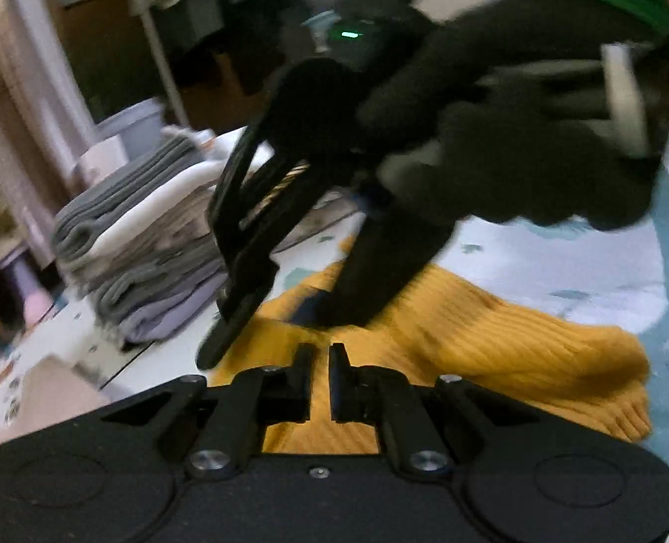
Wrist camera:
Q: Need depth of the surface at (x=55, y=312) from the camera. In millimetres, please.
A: ~708mm
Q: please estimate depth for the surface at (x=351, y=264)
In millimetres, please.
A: ~166mm
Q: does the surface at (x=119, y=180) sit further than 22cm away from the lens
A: Yep
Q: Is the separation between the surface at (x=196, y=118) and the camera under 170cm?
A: Yep
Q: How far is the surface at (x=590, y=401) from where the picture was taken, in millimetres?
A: ~194mm
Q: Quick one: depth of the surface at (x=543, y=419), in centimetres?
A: ~6.8cm
